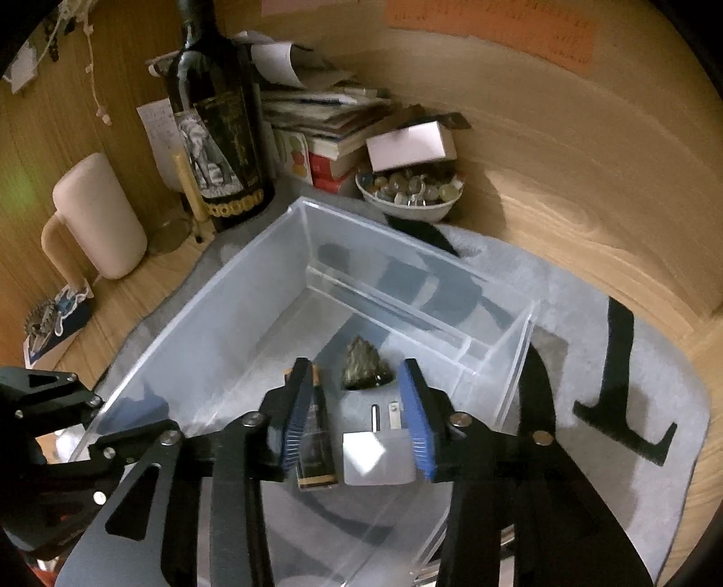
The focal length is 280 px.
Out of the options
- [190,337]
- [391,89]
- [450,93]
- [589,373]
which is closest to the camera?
[190,337]

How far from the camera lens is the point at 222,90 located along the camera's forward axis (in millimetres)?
147

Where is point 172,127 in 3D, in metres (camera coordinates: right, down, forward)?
(-0.220, -0.209, 0.236)

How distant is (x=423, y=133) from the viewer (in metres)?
0.204

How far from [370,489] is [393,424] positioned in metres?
0.044

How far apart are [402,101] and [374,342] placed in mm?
256

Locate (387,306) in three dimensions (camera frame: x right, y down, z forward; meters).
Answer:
(0.024, 0.005, 0.202)

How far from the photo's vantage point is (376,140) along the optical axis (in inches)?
8.91

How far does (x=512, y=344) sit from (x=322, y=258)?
0.473ft

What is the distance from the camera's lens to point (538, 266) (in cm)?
23.4

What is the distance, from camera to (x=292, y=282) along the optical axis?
0.679 ft

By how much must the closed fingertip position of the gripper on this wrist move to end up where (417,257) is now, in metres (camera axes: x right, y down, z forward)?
(0.034, -0.060, 0.023)

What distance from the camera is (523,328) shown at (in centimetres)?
12.2

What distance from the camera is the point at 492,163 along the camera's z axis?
0.246m

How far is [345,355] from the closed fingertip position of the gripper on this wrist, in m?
0.063

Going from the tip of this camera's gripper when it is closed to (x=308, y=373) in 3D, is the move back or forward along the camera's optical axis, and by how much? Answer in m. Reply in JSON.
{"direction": "back", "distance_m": 0.021}

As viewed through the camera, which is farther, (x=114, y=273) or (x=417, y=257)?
(x=114, y=273)

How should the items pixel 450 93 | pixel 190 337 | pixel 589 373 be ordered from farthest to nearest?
pixel 450 93, pixel 589 373, pixel 190 337

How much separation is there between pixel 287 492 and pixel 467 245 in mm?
247

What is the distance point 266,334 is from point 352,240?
0.310 ft

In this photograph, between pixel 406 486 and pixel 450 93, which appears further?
pixel 450 93

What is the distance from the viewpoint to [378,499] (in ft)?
0.442

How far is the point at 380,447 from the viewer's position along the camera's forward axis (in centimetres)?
12.3

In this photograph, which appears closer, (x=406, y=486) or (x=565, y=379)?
(x=406, y=486)

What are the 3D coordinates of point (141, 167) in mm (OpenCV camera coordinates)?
(-283, -176, 259)

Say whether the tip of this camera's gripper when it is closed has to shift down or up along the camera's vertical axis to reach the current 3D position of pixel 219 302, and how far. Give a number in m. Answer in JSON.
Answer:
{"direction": "up", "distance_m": 0.035}

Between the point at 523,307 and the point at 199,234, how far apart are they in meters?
0.333
